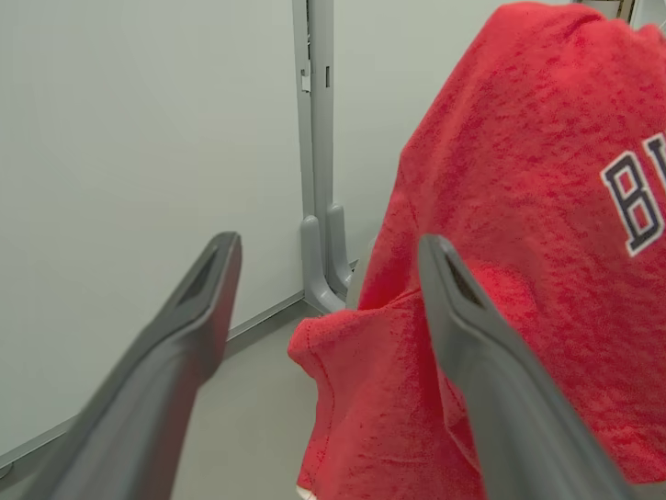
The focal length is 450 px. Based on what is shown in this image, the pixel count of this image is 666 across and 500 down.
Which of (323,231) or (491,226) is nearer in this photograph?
(491,226)

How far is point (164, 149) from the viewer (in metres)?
0.61

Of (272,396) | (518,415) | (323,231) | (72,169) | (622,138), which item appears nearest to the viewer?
(518,415)

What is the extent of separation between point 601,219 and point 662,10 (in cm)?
360.4

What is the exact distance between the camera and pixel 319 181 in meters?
0.83

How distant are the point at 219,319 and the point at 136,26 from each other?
562 mm

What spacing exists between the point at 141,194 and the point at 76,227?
95 mm

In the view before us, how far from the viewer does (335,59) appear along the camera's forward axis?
75.4 cm

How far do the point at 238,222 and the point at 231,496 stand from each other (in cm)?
41.6

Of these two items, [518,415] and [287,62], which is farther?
[287,62]

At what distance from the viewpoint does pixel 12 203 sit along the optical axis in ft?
1.65

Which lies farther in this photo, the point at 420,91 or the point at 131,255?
the point at 420,91

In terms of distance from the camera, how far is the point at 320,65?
2.424 feet

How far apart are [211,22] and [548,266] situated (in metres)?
0.59

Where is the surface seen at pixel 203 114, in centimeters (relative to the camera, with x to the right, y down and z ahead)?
(-18.5, -19.4, 62.9)

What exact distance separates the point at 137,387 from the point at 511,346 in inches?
2.70

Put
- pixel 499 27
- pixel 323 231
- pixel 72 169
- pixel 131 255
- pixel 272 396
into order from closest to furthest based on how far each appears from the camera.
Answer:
1. pixel 499 27
2. pixel 72 169
3. pixel 131 255
4. pixel 272 396
5. pixel 323 231

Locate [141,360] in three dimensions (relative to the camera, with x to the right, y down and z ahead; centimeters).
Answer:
(-3.4, 1.9, 7.6)

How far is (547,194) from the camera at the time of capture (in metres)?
0.15

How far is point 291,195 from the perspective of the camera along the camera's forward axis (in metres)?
0.80

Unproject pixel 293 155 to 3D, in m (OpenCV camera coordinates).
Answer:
(-0.068, -0.164, 0.770)

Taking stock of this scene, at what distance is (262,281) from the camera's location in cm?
83.1

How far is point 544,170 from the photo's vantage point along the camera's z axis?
148 millimetres
